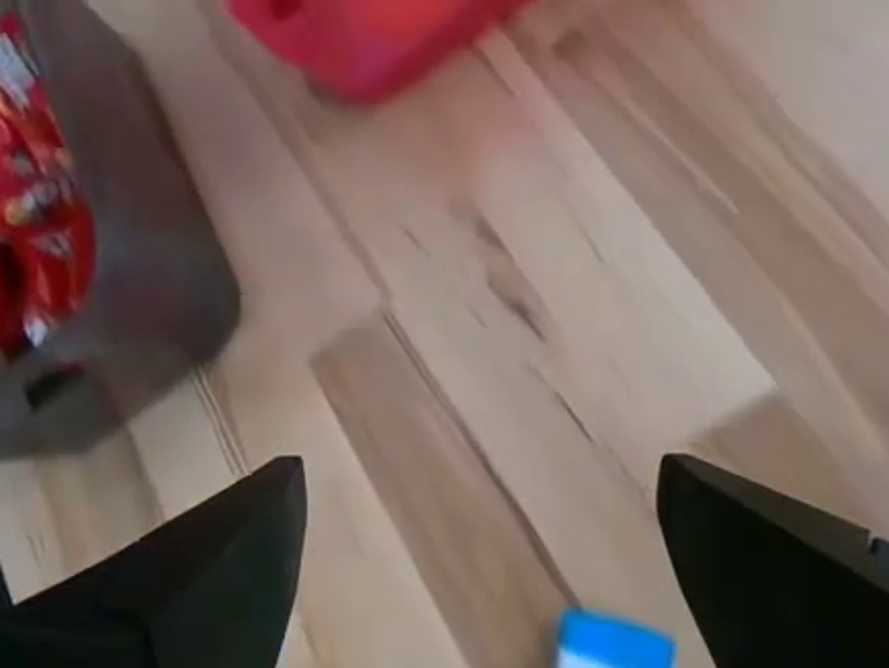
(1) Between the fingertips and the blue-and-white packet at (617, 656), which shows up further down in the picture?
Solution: the blue-and-white packet at (617, 656)
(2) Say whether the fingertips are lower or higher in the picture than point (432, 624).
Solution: higher
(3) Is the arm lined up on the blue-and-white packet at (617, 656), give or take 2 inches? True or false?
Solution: false
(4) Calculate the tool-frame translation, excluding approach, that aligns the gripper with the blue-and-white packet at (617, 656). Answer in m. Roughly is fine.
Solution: right 0.05 meters, down 0.10 meters
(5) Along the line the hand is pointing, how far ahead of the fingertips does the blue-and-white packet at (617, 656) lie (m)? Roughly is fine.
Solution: approx. 0.06 meters
